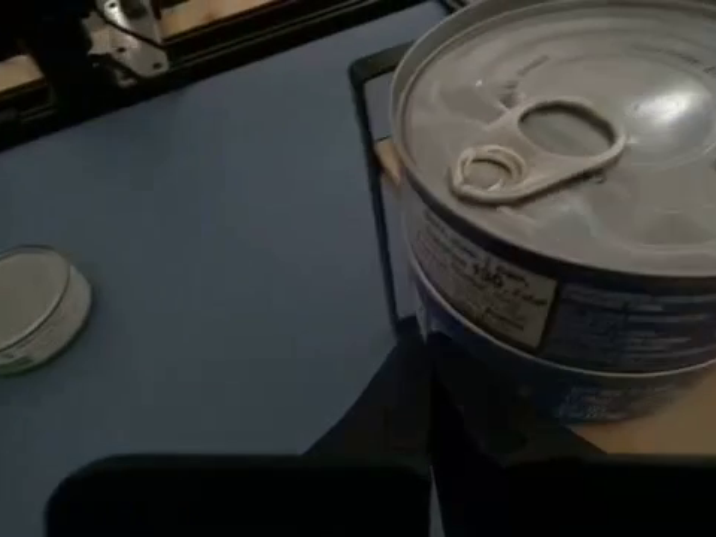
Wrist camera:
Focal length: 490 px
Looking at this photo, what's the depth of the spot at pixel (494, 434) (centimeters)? approx. 6.3 cm
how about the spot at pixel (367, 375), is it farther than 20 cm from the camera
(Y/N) Y
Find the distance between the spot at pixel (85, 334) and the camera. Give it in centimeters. approx. 32.9 cm
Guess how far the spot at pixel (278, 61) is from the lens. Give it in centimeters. approx. 48.6 cm
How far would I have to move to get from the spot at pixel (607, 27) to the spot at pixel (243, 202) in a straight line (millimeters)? approx. 307 mm
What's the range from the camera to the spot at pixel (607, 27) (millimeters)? approx. 113 mm
